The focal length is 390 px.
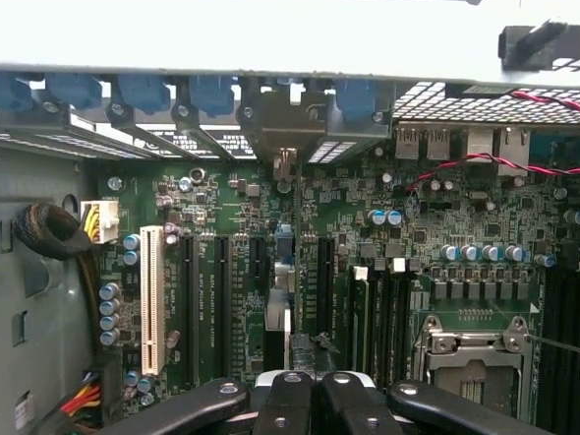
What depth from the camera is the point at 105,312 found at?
0.224 meters

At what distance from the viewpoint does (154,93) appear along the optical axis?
11.0 cm

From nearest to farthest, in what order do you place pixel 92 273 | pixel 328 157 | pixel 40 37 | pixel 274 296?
pixel 40 37, pixel 274 296, pixel 328 157, pixel 92 273

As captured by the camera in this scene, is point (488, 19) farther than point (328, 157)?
No

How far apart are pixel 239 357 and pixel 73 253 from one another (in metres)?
0.114

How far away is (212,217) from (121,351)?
9.9 cm

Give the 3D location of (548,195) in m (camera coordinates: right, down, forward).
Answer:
(0.160, -0.014, 0.237)

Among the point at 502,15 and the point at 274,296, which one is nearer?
the point at 502,15

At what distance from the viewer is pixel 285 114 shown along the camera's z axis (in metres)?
0.120

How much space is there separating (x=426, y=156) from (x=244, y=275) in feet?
0.425

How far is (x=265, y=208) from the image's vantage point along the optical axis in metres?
0.233

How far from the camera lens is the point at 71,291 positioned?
0.704ft

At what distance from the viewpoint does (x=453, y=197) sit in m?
0.234

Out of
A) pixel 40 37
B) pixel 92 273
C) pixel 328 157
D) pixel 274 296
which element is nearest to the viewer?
pixel 40 37

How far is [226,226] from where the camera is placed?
9.15 inches

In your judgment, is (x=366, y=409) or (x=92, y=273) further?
(x=92, y=273)

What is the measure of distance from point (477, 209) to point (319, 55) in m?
0.190

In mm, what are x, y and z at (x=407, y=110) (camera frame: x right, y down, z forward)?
(54, -49, 179)

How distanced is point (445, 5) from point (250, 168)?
0.161m

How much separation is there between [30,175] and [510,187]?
0.859 feet

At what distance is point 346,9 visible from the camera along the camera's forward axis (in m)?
0.081

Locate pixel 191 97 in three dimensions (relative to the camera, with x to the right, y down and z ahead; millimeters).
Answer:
(-28, -34, 111)

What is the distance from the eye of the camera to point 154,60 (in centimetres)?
8.0
